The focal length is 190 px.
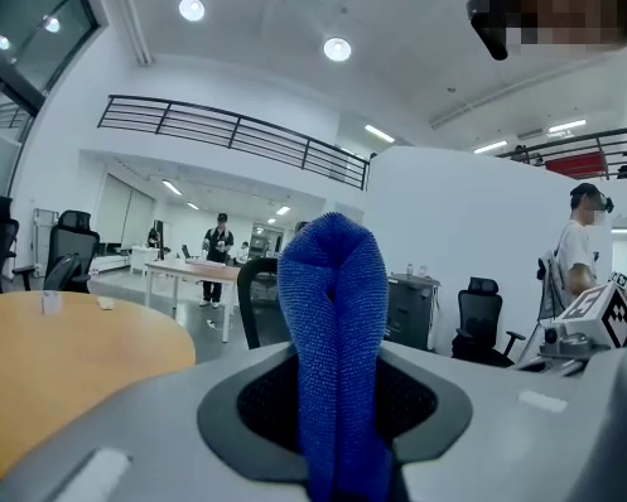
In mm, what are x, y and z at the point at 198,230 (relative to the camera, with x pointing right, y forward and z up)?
(-3951, 6079, 706)

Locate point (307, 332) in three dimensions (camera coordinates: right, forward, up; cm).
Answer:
(-0.4, 9.3, -4.2)

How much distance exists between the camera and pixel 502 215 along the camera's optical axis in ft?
4.95

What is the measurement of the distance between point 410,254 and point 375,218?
1.23 metres

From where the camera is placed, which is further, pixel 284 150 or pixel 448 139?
pixel 448 139

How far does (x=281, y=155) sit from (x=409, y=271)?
3.27 meters

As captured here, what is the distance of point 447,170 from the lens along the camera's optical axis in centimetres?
224.1

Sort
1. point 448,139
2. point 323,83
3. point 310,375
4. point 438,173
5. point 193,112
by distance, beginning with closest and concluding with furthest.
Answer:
1. point 310,375
2. point 438,173
3. point 193,112
4. point 323,83
5. point 448,139

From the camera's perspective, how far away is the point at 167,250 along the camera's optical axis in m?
5.69

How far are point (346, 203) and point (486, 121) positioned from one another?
5064 millimetres

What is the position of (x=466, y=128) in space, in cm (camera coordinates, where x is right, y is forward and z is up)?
(463.3, 418.2, 385.6)

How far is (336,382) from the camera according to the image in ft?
0.28

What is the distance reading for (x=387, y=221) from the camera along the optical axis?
3269mm

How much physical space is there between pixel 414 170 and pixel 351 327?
3.52m

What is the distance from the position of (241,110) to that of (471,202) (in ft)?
14.36

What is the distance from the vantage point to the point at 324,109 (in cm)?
396.9

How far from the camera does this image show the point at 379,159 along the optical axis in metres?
3.88

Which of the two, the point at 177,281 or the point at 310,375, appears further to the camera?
the point at 177,281

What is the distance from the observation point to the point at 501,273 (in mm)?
1461

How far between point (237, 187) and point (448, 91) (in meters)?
5.74

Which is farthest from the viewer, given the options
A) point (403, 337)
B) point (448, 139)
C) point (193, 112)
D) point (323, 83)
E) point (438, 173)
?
point (448, 139)

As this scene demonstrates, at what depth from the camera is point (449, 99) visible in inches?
136.55
